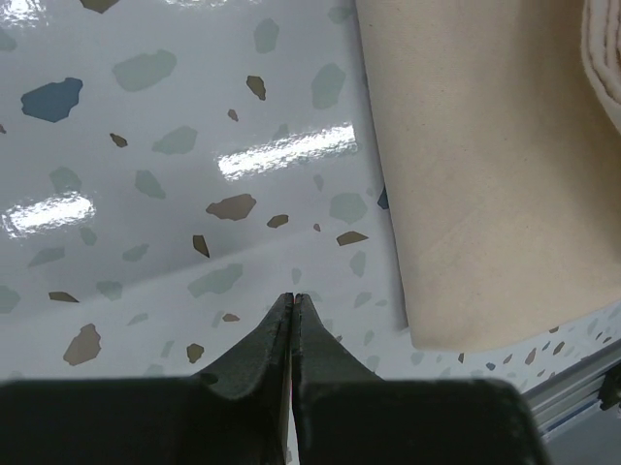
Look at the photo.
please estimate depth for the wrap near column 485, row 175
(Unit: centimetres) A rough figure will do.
17cm.
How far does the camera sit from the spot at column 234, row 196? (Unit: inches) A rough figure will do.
6in.
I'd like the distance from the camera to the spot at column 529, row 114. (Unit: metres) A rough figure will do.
0.16m.
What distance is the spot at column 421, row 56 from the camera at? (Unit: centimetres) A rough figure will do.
14cm.
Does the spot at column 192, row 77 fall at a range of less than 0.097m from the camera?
Nope.
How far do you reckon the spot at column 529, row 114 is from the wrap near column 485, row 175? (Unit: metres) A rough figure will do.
0.03m.
